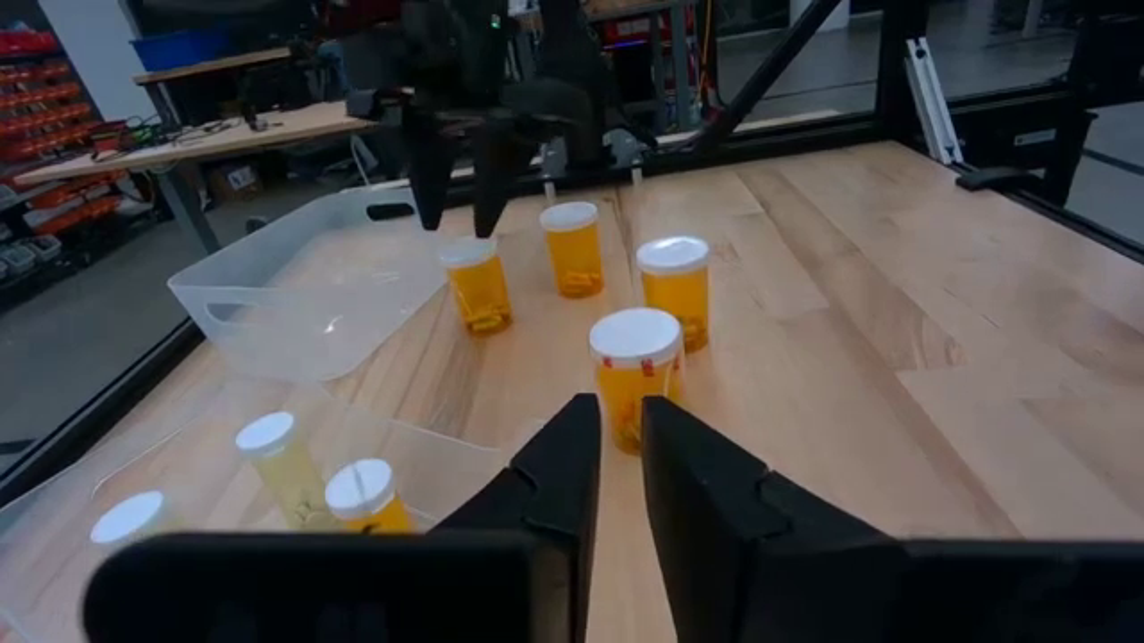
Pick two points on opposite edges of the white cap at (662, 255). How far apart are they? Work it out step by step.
Actual span ≈ 4.4 cm
Opposite edges: (637, 255), (708, 255)
Span in the image = 708 − 637 = 71 px
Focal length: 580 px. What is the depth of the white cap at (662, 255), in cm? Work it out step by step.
Depth = focal length × actual span / span in the image = 580 × 4.4 / 71 = 35.9 cm
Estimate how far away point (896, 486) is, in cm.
26.5
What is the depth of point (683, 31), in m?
2.905
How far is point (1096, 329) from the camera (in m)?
0.337
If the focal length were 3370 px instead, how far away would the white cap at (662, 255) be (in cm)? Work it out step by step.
Depth = focal length × actual span / span in the image = 3370 × 4.4 / 71 = 208.8 cm
